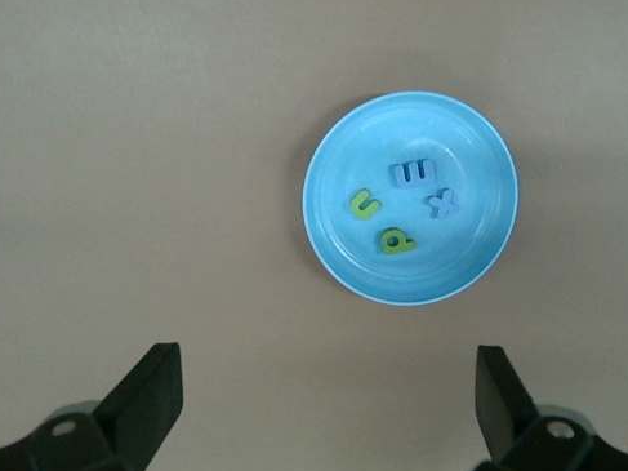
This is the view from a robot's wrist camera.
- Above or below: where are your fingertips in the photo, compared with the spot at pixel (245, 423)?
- above
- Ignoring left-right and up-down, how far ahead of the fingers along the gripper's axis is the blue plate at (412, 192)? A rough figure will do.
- 320 millimeters
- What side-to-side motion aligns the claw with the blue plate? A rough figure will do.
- right: 60 millimeters
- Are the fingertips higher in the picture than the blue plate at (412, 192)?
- no
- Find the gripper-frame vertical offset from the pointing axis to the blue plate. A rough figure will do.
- up: 27 millimeters
